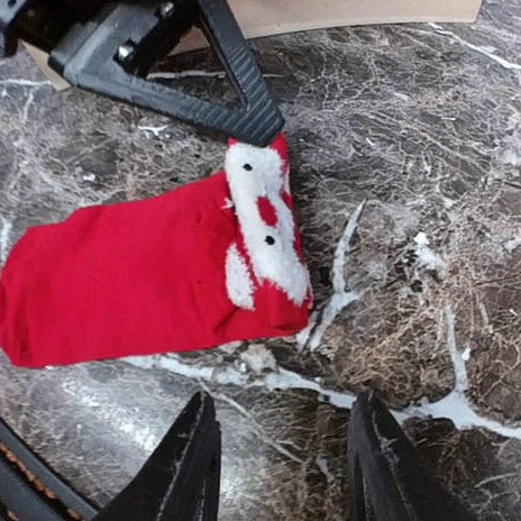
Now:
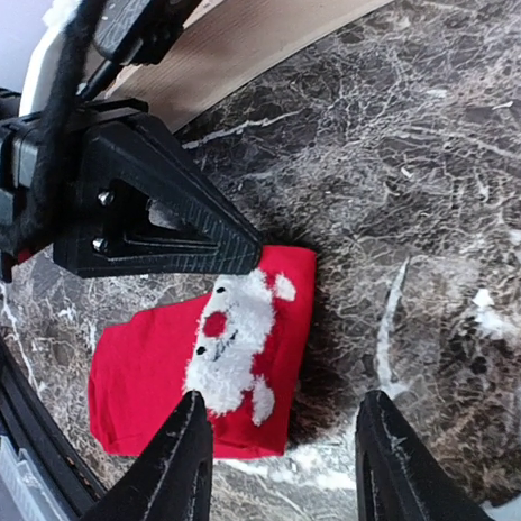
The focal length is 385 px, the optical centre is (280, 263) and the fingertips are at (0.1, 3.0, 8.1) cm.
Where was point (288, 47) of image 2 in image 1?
[284, 25]
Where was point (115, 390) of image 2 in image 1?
[37, 289]
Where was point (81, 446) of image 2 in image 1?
out of view
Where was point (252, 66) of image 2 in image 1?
[252, 28]
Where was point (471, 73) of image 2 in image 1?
[428, 91]
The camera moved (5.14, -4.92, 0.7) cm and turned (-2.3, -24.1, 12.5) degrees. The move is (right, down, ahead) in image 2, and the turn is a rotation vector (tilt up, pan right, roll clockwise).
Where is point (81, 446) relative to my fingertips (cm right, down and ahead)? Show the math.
In image 1: out of view, so can't triangulate
Estimated depth ≈ 21.8 cm
Right of the camera ≈ -13.6 cm
Down from the camera ≈ 12.4 cm
Offset = (right, down, depth) - fingertips = (-13.6, 12.4, 21.8) - (0.1, 3.0, 8.1) = (-13.7, 9.4, 13.7) cm
Would the fingertips close on that exact spot? no
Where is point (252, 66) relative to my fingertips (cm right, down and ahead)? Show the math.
In image 1: (252, 28)
Lens distortion: too large to triangulate
Estimated depth ≈ 19.7 cm
Right of the camera ≈ -1.6 cm
Down from the camera ≈ -11.1 cm
Offset = (right, down, depth) - fingertips = (-1.6, -11.1, 19.7) - (0.1, 3.0, 8.1) = (-1.7, -14.1, 11.6) cm
Would the fingertips close on that exact spot? no
